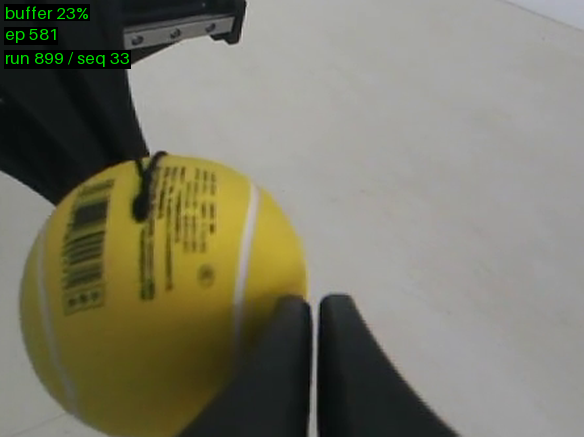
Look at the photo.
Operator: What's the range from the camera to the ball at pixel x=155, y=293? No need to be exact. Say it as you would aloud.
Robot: eleven centimetres
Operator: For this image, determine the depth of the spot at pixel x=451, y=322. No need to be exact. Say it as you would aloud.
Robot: thirty-two centimetres
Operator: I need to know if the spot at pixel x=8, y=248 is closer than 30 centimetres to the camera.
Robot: no
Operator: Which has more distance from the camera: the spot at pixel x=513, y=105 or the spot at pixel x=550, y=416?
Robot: the spot at pixel x=513, y=105
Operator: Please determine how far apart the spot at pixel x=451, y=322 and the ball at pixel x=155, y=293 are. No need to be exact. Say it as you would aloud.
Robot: twenty-four centimetres
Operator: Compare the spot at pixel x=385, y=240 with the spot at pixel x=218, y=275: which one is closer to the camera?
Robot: the spot at pixel x=218, y=275
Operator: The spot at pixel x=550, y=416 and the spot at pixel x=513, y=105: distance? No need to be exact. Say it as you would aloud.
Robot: twenty-nine centimetres
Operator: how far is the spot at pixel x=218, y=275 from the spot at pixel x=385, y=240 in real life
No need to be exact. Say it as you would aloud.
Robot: twenty-seven centimetres
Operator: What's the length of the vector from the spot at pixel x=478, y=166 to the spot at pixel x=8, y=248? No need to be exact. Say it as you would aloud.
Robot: thirty centimetres
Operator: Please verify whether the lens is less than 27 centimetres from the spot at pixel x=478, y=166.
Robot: no
